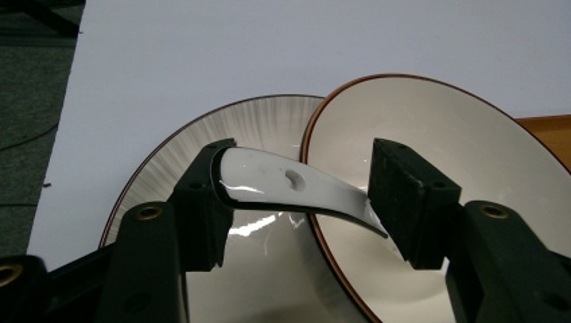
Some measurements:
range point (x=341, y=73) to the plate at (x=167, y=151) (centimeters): 15.8
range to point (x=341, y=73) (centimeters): 23.9
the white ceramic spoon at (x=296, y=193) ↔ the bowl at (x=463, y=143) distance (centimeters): 9.7
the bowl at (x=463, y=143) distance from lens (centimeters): 13.7
